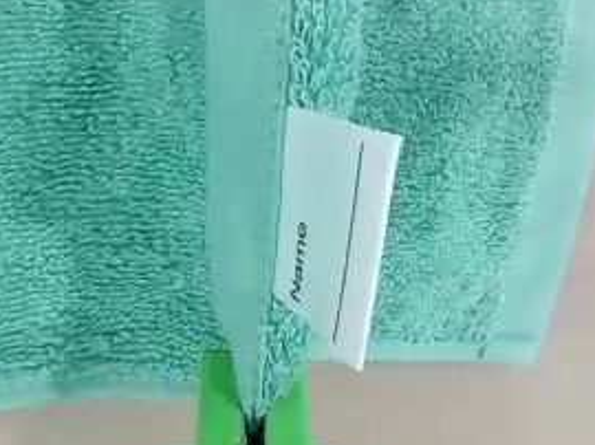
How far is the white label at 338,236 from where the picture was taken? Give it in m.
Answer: 0.119 m
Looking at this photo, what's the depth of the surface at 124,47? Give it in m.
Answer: 0.169 m
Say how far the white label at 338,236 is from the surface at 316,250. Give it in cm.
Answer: 0.5 cm
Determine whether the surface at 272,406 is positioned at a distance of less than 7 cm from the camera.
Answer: No
